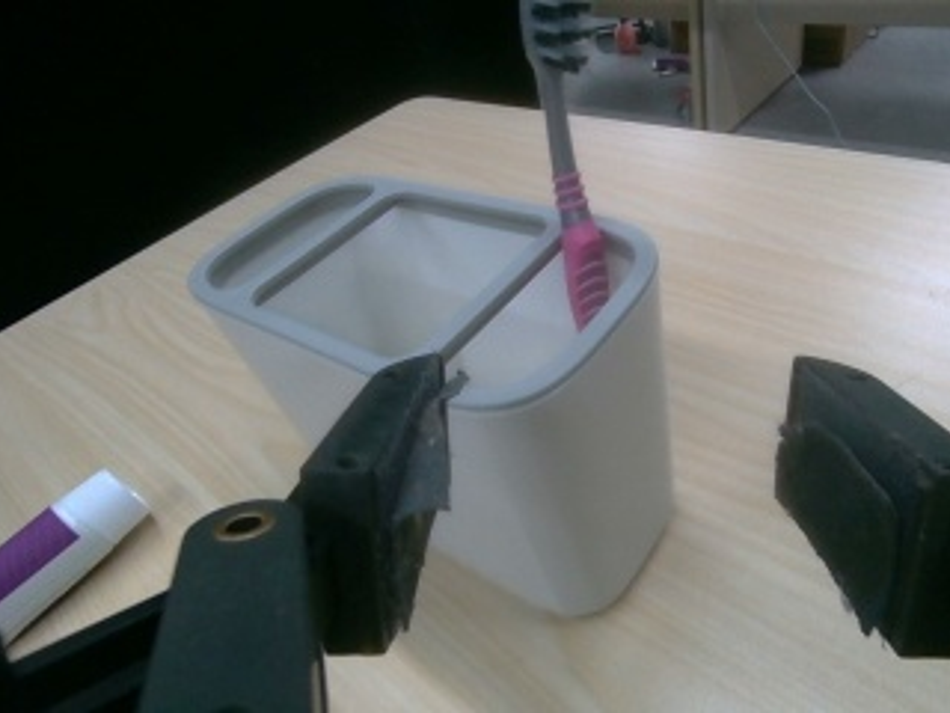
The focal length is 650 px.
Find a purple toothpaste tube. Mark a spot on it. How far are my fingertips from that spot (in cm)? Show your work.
Where the fingertips would meet: at (607, 394), depth ~ 11.2 cm
Purple toothpaste tube: at (19, 580), depth ~ 24.7 cm
Ahead = object depth - fingertip depth = 24.7 - 11.2 = 13.5 cm
Right of the fingertips ~ -21.6 cm
Down from the fingertips ~ 8.0 cm
Distance = sqrt(ahead**2 + right**2 + down**2) = sqrt(13.5**2 + (-21.6)**2 + 8.0**2) = 26.7 cm
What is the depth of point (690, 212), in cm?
39.4
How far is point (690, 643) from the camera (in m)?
0.208
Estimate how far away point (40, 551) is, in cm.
25.1
